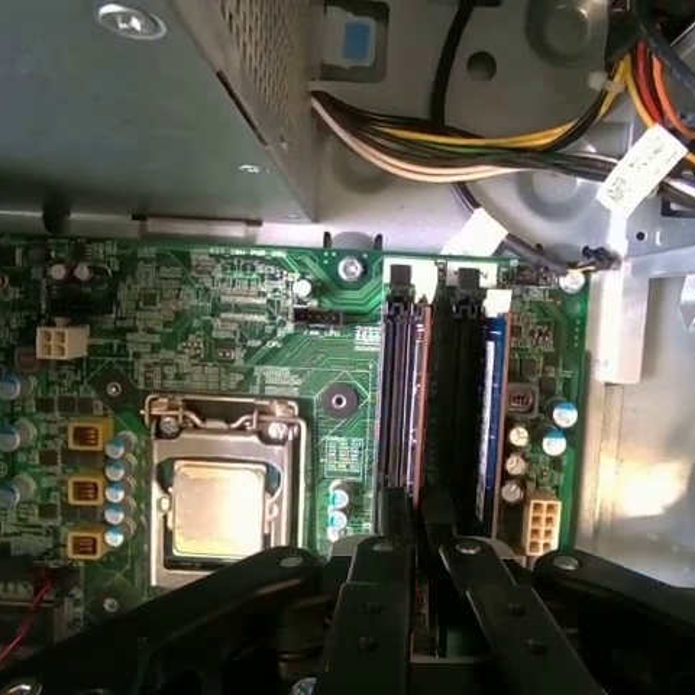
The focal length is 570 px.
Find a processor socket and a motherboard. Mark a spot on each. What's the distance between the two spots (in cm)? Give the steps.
Processor socket: pixel (226, 478), depth: about 18.7 cm
Motherboard: pixel (139, 413), depth: about 18.9 cm
Gap across the image: about 3.6 cm
Depth gap = 18.9 - 18.7 = 0.2 cm
Distance = sqrt(gap across the image^2 + depth gap^2) = sqrt(3.6^2 + 0.2^2) = 3.6 cm
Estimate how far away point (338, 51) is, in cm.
18.9
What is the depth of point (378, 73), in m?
0.190
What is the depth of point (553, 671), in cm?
7.3
